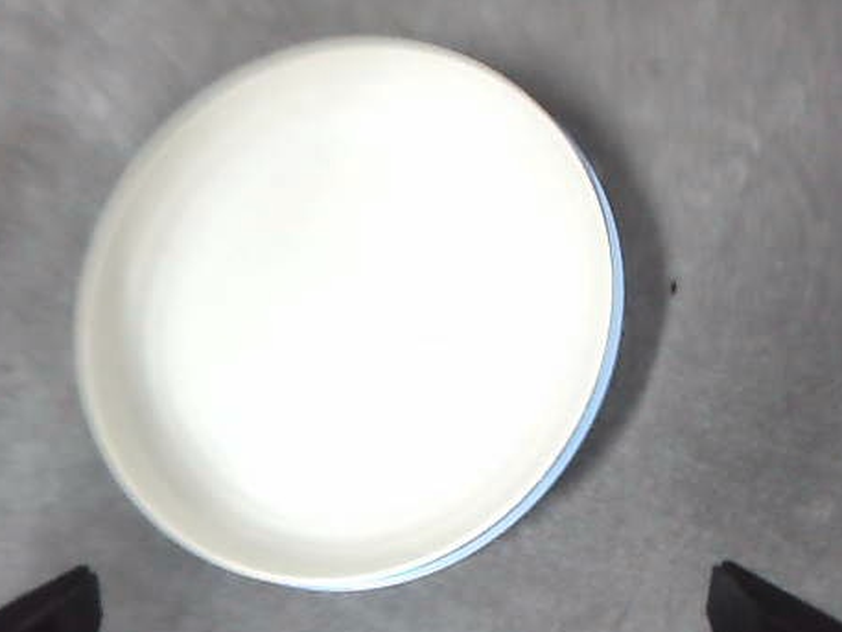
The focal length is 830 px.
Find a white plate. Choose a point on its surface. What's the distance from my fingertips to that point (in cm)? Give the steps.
Where the fingertips would meet: pixel (410, 591), depth ≈ 12.3 cm
White plate: pixel (349, 293), depth ≈ 32.6 cm
Forward = object depth - fingertip depth = 32.6 - 12.3 = 20.3 cm
Right of the fingertips ≈ -2.2 cm
Down from the fingertips ≈ -6.8 cm
Straight-line distance = √(forward² + right² + down²) = √(20.3² + (-2.2)² + (-6.8)²) = 21.5 cm
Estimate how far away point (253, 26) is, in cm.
37.9
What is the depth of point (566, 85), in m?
0.321
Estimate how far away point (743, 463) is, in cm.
27.0
